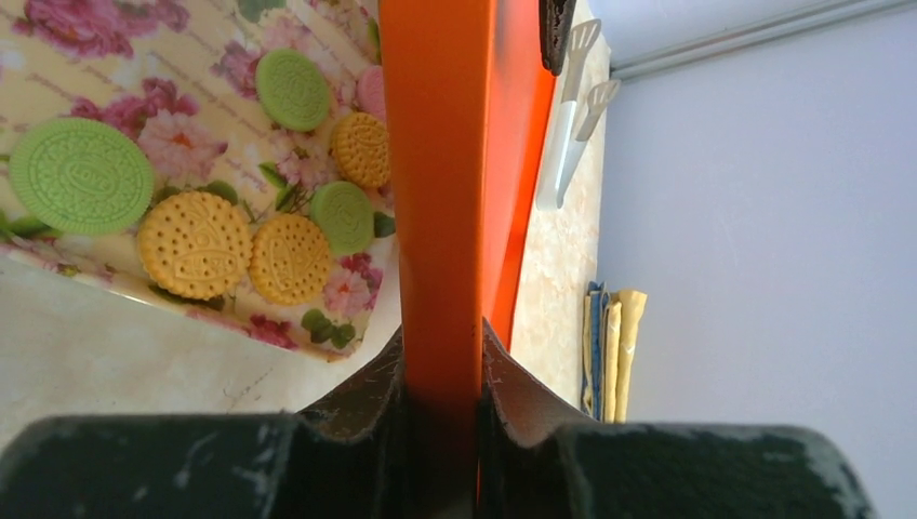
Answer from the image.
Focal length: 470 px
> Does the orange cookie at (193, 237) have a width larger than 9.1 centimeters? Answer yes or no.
No
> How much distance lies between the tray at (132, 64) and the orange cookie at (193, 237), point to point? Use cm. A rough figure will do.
Just about 8 centimeters.
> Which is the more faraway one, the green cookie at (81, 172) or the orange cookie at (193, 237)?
The orange cookie is deeper.
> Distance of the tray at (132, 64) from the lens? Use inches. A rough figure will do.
Somewhere near 8 inches.
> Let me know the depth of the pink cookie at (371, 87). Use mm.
Depth: 309 millimeters.
